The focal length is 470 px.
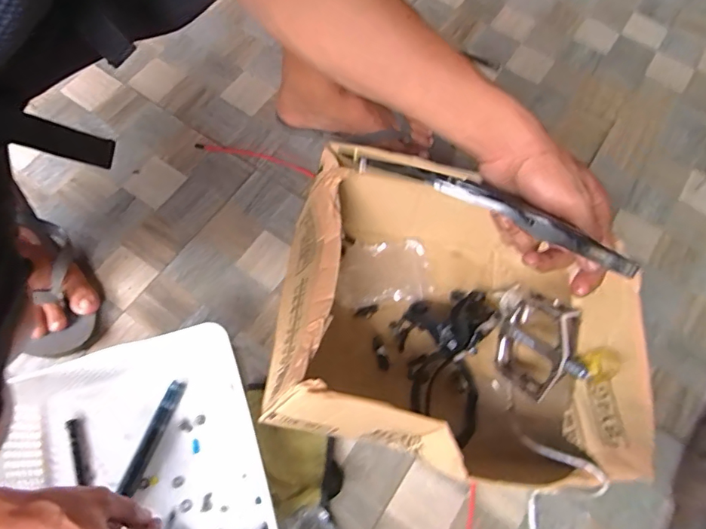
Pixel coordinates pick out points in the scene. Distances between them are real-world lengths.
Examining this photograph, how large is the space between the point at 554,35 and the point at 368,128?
0.427 m

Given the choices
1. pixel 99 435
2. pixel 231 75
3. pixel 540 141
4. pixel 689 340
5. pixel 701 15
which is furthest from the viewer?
pixel 701 15

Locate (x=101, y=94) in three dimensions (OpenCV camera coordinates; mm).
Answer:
(-388, -263, 730)

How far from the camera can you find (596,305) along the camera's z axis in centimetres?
53.3

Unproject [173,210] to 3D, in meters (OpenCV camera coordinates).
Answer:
(-0.250, -0.075, 0.659)

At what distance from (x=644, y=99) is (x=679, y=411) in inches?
19.22

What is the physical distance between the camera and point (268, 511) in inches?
20.58

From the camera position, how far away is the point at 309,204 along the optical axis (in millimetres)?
598

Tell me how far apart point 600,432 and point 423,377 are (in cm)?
19.2

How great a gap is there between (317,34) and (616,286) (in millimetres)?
412

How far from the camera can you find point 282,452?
0.526 m

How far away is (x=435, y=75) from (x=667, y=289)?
1.747 feet

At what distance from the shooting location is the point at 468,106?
0.375 metres

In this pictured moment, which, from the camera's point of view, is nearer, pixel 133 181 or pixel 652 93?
pixel 133 181

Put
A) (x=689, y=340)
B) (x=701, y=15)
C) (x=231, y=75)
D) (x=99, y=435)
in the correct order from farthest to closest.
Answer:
1. (x=701, y=15)
2. (x=231, y=75)
3. (x=689, y=340)
4. (x=99, y=435)

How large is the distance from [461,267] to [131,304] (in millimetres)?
437

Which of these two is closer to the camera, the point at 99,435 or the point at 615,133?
the point at 99,435

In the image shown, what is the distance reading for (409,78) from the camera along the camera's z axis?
368 millimetres

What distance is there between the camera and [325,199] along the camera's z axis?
547 mm

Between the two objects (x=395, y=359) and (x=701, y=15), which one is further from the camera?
(x=701, y=15)

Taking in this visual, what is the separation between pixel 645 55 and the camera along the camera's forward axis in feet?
2.714

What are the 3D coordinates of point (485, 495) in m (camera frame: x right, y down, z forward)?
(0.152, 0.265, 0.542)

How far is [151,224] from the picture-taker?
64.7cm
